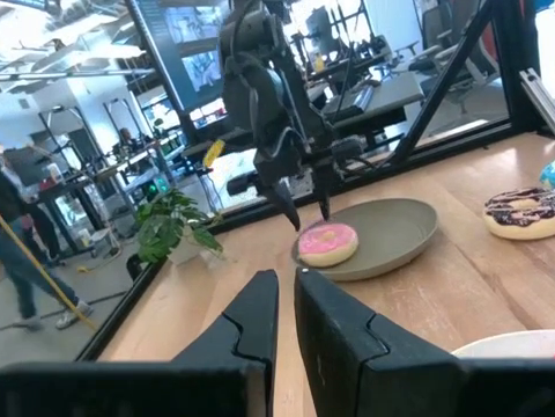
Out of the spot at <397, 101> and the spot at <242, 46>, the one further from the camera is the spot at <397, 101>.
Between the spot at <110, 261> and the spot at <278, 48>, the nearer to the camera turns out to be the spot at <278, 48>.
The segment joining the spot at <397, 101> and the spot at <82, 172> has a length of 366.7 centimeters.
Seen from the camera, the spot at <13, 82> lies at a depth of 397.3 centimeters.
The range from the camera to the spot at <378, 387> is 5.5 centimeters.
Seen from the camera, the spot at <82, 172> lies at a depth of 386.5 centimeters.
